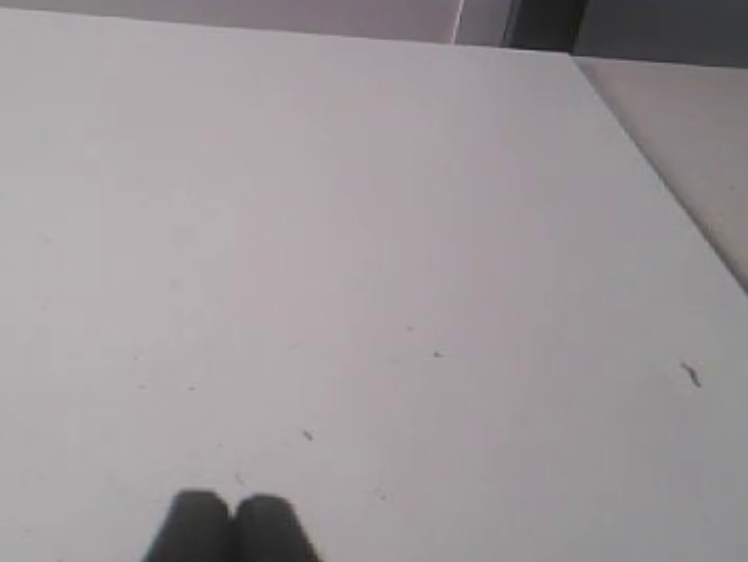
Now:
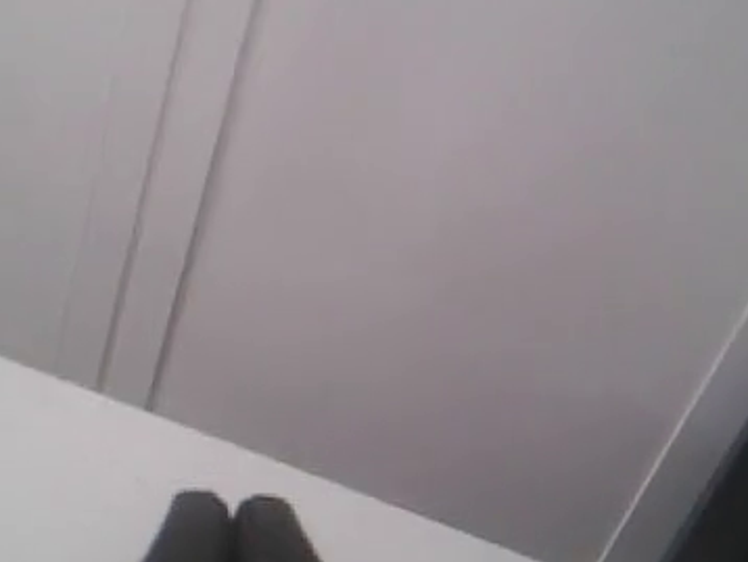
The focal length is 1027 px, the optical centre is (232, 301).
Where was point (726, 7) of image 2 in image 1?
out of view
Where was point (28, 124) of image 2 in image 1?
out of view
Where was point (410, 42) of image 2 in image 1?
out of view
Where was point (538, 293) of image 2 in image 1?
out of view
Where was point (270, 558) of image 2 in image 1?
on the gripper
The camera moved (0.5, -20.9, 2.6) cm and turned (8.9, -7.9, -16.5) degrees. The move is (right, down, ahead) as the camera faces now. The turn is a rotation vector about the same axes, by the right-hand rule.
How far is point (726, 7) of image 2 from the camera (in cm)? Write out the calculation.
Match in image 1: out of view, so can't triangulate
Estimated depth ≈ 94.1 cm
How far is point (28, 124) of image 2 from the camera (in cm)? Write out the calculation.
Match in image 1: out of view, so can't triangulate
Estimated depth ≈ 116.2 cm
